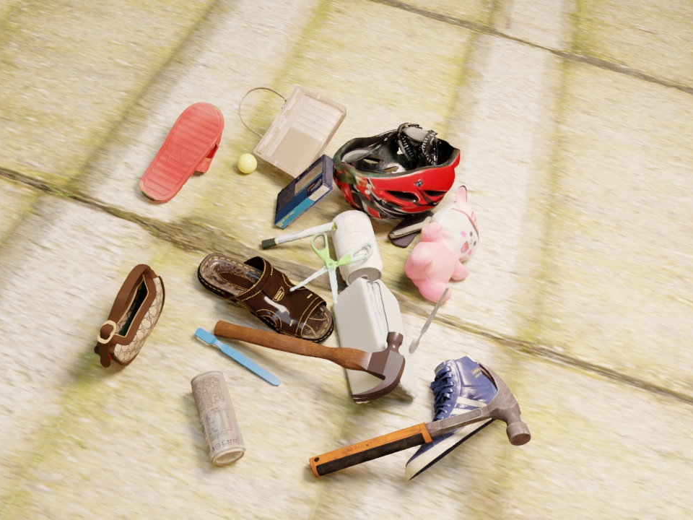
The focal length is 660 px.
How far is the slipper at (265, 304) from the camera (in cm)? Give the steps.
Opposite edges: (206, 256), (331, 333)
Actual size parallel to the image plane ≈ 25.3 cm
Apparent size = √((331 − 206)² + (333 − 256)²) = 147 px
Distance = focal length × actual size ÷ apparent size = 660 × 25.3 ÷ 147 = 113.6 cm
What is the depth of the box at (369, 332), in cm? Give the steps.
Opposite edges: (379, 279), (405, 395)
Actual size parallel to the image plane ≈ 20.1 cm
Apparent size = √((405 − 379)² + (395 − 279)²) = 119 px
Distance = focal length × actual size ÷ apparent size = 660 × 20.1 ÷ 119 = 111.5 cm
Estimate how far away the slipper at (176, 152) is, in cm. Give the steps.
Opposite edges: (215, 106), (156, 202)
Actual size parallel to the image plane ≈ 22.6 cm
Apparent size = √((215 − 156)² + (202 − 106)²) = 113 px
Distance = focal length × actual size ÷ apparent size = 660 × 22.6 ÷ 113 = 132.0 cm
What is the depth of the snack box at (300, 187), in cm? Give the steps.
Opposite edges: (274, 217), (333, 166)
Actual size parallel to the image plane ≈ 14.7 cm
Apparent size = √((333 − 274)² + (217 − 166)²) = 78 px
Distance = focal length × actual size ÷ apparent size = 660 × 14.7 ÷ 78 = 124.4 cm
